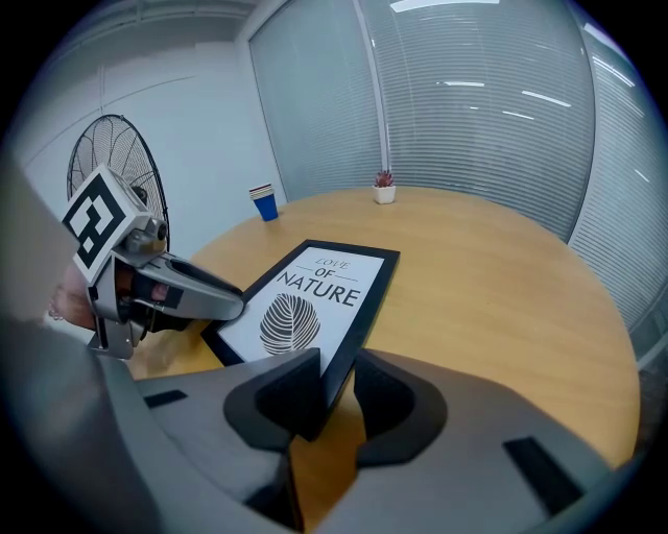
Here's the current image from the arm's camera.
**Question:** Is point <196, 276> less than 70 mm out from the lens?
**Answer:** no

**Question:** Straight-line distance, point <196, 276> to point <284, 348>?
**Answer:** about 140 mm

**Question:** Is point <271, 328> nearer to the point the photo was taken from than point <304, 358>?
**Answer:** no

